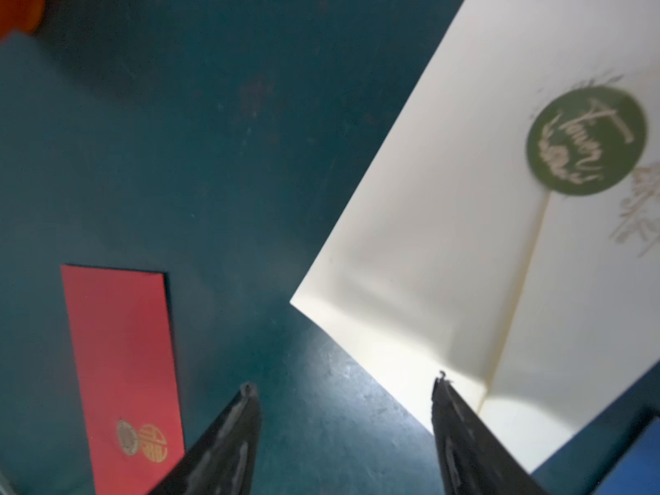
hey which is further back, the spot at 66,455 or the green sticker at 586,141
the spot at 66,455
hey which is further back, the spot at 559,37 or the spot at 336,275
the spot at 336,275
hey which is further back, the spot at 87,63 or the cream envelope at 472,258
the spot at 87,63
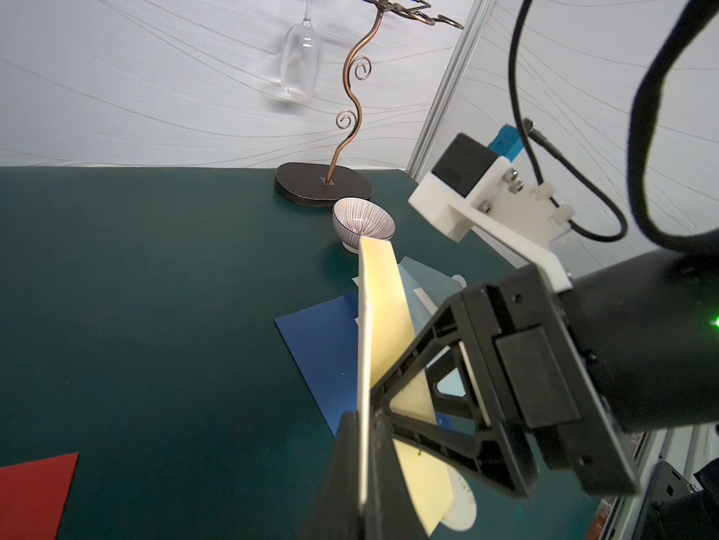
hey which is further back, the spot at 454,348 or the spot at 699,93
the spot at 699,93
hey which is further back, the spot at 96,334 or the spot at 211,87
the spot at 211,87
hey which is further back, the spot at 602,126 or the spot at 504,300
the spot at 602,126
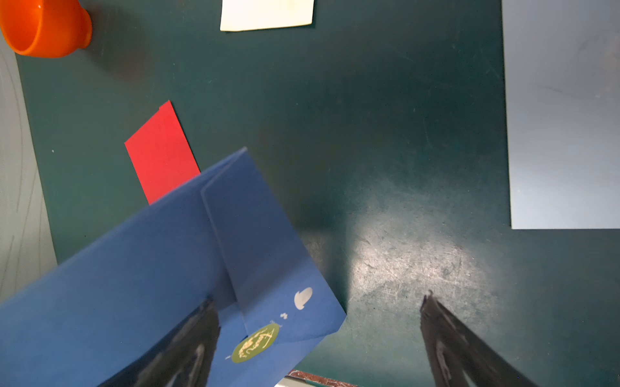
hey which is further back, the spot at 65,342 or the gold seal at 255,343
the gold seal at 255,343
hey which is further back, the spot at 206,195 or the spot at 383,118
the spot at 383,118
hey which is further back, the spot at 240,51 or the spot at 152,169
the spot at 152,169
